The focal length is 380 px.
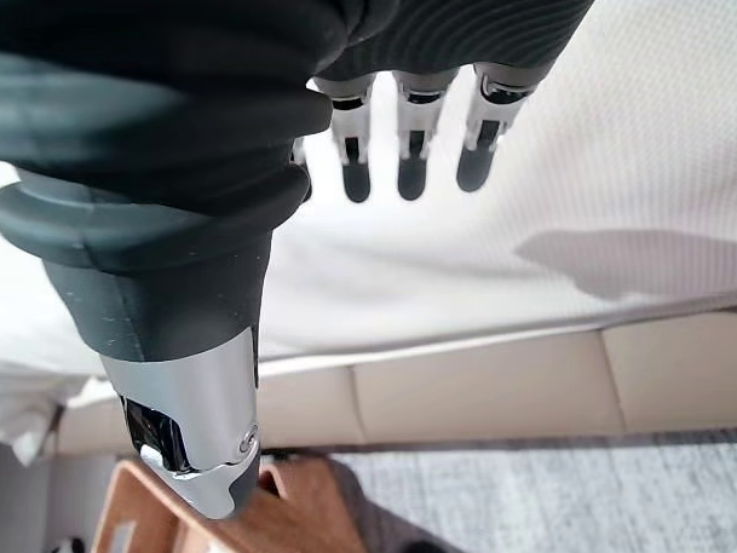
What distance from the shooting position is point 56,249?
47 millimetres

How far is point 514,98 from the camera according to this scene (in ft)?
0.330

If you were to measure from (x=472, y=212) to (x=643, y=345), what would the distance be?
152 millimetres

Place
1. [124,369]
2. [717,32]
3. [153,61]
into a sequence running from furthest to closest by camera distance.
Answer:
1. [717,32]
2. [124,369]
3. [153,61]

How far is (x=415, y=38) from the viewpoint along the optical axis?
0.246 ft

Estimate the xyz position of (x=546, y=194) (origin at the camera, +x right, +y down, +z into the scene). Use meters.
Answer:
(0.081, -0.037, 0.178)

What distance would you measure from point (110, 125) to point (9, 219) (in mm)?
22

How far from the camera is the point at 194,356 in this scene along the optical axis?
6.1 centimetres

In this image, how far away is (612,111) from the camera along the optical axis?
0.158 metres

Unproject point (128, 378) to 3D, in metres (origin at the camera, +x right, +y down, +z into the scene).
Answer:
(-0.040, 0.017, 0.062)

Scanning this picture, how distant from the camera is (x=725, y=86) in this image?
14.5 cm

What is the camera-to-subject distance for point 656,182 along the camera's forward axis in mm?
164

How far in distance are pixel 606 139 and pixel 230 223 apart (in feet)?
0.549

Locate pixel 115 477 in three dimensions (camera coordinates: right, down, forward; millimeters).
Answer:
(-357, 284, 516)

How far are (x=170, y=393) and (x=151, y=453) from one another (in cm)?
1.7

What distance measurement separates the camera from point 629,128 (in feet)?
0.519

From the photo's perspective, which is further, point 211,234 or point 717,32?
point 717,32

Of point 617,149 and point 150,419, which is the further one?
point 617,149

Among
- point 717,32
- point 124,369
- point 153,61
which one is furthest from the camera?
point 717,32

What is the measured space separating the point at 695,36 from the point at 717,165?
0.049 m

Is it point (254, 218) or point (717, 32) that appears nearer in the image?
point (254, 218)

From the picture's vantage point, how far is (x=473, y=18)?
7.0 cm

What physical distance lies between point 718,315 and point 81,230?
0.994 feet
